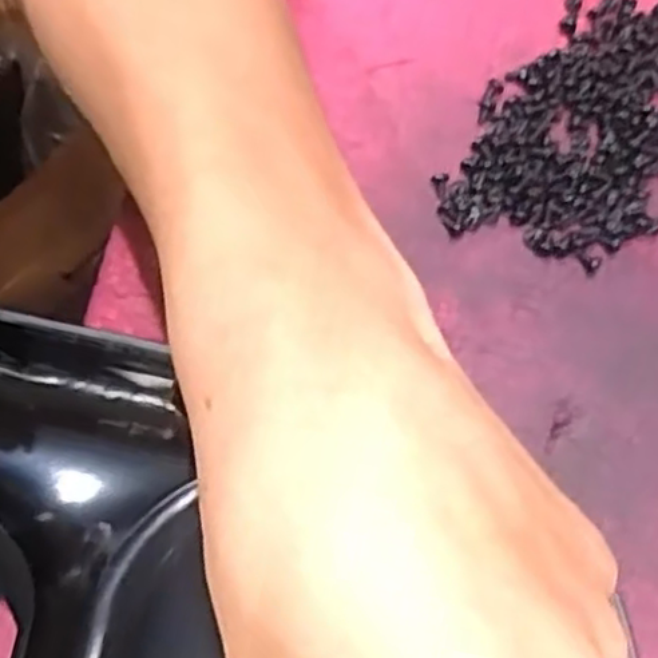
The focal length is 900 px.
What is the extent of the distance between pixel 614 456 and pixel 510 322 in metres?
0.047

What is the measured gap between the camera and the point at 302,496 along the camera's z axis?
0.493 feet

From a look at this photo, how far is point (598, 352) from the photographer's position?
252 mm

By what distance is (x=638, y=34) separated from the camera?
27.0cm

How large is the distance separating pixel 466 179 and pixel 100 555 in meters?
0.144

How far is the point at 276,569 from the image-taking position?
15.3 centimetres

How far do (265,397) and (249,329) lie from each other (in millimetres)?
13

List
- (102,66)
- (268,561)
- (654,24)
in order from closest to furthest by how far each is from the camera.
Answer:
(268,561)
(102,66)
(654,24)

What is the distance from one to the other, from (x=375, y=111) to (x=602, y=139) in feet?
0.213

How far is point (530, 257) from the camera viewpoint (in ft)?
0.847

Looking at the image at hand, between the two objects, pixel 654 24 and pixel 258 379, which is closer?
pixel 258 379

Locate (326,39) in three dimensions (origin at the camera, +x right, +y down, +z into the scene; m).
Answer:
(-0.001, -0.083, 0.269)

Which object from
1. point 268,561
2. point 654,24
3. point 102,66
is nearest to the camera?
point 268,561

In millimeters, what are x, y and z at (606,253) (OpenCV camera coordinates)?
(78, -21, 258)

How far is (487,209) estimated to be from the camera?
0.257 meters

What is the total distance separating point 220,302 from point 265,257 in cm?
1.2

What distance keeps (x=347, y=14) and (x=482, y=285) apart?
0.291ft

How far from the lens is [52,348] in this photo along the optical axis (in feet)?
0.743

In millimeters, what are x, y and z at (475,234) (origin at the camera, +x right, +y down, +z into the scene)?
(41, -26, 258)

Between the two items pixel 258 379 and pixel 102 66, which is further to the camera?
pixel 102 66

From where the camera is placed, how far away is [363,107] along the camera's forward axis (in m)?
0.268

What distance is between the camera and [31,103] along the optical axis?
99.7 centimetres

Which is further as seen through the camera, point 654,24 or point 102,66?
point 654,24
